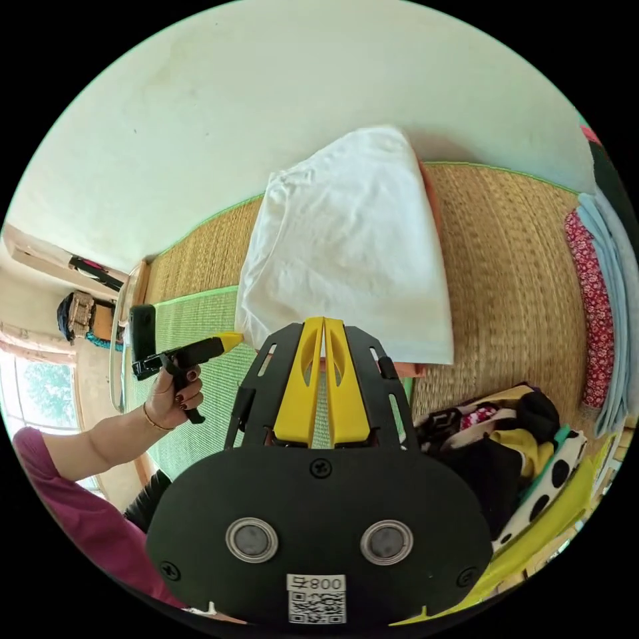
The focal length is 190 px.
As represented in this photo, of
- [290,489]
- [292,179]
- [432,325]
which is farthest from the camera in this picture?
[292,179]

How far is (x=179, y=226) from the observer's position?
0.535 metres

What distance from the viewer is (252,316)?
0.223 m

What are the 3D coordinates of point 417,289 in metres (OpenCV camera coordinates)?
(0.095, -0.035, 0.169)

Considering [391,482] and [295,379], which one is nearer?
[391,482]

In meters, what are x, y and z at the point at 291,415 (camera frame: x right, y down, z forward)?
(-0.011, 0.034, 0.065)

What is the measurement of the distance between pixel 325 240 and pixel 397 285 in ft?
0.339

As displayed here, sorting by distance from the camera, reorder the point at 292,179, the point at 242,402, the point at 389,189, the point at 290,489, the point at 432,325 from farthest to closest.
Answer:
the point at 292,179, the point at 389,189, the point at 432,325, the point at 242,402, the point at 290,489

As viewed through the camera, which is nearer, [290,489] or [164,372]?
[290,489]

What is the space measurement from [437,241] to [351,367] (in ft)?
0.570

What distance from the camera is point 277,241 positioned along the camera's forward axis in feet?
0.782

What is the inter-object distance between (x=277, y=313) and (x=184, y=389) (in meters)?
0.173

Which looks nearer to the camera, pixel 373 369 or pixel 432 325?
pixel 373 369

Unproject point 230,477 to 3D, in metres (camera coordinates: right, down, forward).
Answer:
(-0.026, 0.044, 0.039)

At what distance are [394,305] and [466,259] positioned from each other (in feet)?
0.489

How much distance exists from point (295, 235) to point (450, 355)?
232 mm

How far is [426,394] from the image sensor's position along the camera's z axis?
0.206 m

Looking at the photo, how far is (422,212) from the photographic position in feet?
0.557

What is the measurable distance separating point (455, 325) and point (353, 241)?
0.165m

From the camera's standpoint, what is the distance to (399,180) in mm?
185

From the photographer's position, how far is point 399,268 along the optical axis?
0.590ft

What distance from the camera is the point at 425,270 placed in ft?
0.549

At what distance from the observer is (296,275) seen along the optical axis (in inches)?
8.51
